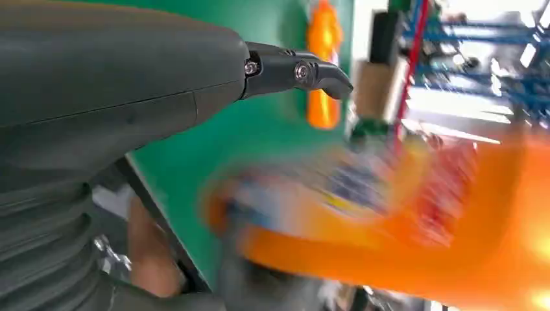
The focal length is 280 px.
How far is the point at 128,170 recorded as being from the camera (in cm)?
29.3

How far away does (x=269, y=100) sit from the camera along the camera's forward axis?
0.519 metres

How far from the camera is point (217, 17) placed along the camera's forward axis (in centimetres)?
35.3

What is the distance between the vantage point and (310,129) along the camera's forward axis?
0.764 metres

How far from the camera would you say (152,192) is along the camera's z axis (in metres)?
0.327

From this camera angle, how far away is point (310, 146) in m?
0.799
